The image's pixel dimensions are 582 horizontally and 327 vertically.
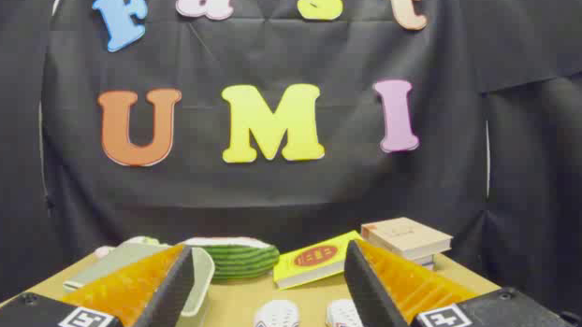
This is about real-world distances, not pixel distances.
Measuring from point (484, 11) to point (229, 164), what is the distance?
1344mm

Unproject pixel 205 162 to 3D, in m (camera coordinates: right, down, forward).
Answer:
(-0.295, -0.001, 1.019)

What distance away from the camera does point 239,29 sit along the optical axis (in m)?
1.036

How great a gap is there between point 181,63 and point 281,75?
15.01 inches

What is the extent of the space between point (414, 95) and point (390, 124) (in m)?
0.174

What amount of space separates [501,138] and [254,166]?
100.1 centimetres

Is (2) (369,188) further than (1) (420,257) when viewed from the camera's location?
Yes

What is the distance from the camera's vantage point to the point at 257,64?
1044 millimetres

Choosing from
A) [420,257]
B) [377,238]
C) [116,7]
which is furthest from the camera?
[116,7]

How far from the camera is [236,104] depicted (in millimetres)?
1035

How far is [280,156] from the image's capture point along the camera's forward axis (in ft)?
3.428

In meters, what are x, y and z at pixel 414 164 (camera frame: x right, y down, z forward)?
(0.473, 0.018, 1.086)

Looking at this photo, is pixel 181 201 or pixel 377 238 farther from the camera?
pixel 181 201

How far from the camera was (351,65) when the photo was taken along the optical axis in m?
1.075

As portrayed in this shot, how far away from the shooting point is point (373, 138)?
107.2cm

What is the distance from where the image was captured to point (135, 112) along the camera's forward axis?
98.9 centimetres

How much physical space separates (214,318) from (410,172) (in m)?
0.872

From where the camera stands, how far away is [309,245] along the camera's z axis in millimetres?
1053

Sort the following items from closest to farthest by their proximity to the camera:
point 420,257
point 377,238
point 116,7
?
point 420,257
point 377,238
point 116,7

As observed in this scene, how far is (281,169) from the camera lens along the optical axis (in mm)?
1044

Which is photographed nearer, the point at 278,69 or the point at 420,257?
the point at 420,257

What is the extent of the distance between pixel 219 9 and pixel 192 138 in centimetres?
60.6

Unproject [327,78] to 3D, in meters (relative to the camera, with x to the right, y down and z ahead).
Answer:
(0.141, -0.359, 1.069)
